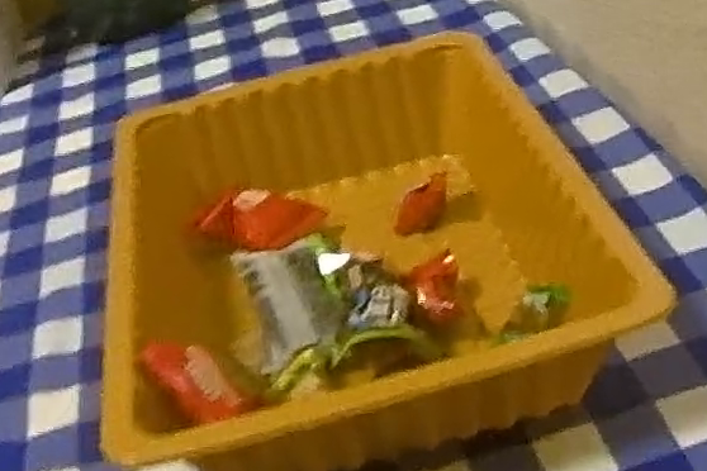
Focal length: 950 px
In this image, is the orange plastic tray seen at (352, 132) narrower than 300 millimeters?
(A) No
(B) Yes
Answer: B
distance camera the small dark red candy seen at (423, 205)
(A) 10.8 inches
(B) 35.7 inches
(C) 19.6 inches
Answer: C
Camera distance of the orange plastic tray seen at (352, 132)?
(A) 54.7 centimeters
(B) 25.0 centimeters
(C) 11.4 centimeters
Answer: A
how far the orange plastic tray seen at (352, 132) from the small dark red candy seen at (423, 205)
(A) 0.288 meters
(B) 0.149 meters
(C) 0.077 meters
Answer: C
